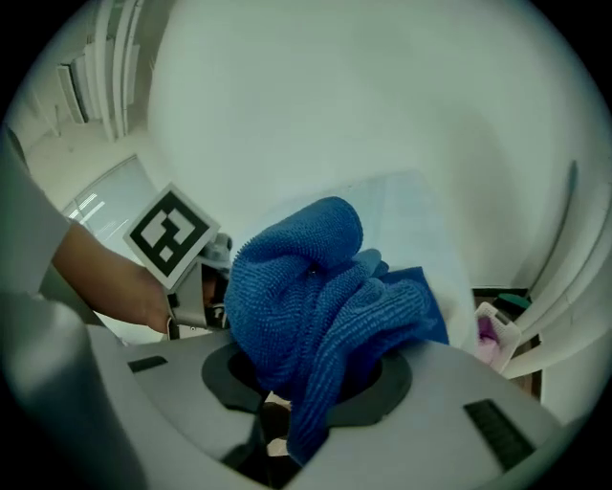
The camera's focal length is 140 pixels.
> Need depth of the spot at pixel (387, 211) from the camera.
29.5 cm
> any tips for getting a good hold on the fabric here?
pinch a thick fold firmly
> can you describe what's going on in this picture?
a gripper is holding a bunched-up, textured blue cloth in front of pale surroundings. someone's arm reaches in from the left near a black and white square marker. off to the right there's a white container with something pinkish purple in it.
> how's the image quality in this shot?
a bit soft, with dark fisheye corners
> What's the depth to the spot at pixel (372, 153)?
46.6 cm
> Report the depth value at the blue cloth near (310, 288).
7.2 cm
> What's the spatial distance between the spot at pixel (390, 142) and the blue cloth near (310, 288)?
58.6 cm
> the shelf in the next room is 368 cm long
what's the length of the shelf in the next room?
the shelf in the next room is 368 cm long.
